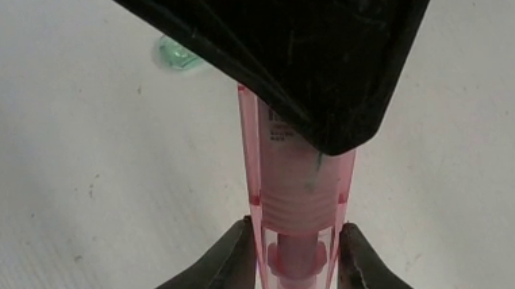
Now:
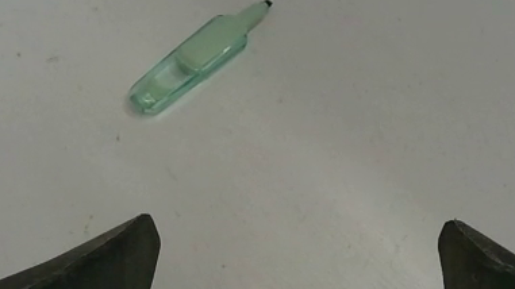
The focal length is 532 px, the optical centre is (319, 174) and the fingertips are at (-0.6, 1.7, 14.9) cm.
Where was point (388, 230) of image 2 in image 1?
[404, 246]
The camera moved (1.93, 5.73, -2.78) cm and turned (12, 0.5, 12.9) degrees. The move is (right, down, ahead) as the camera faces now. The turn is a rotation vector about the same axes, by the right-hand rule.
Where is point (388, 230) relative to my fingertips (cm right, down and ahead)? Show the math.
Same point in image 1: (404, 246)
Lens distortion: small
Corrected for the turn = (404, 246) rotated by (-12, -0.5, -12.9) degrees = (431, 342)
Disparity in y = 342 − 230 = 112 px
Pixels from centre = 342 − 174 = 168 px
Depth = (focal length × move down − pixels from centre × move ahead) / disparity = (532 × 5.73 − 168 × (-2.78)) / 112 = (3048.36 − (-467.04)) / 112 = 3515.4 / 112 = 31.4 cm
Right of the camera = (x − centre x) × depth / focal length = (388 − 319) × 31.4 / 532 = 4.1 cm
Down from the camera = (y − centre y) × depth / focal length = (230 − 174) × 31.4 / 532 = 3.3 cm
Offset = (right, down, depth) − fingertips = (4.1, 3.3, 31.4) − (-0.6, 1.7, 14.9) = (4.7, 1.6, 16.5) cm
Between the fingers? no
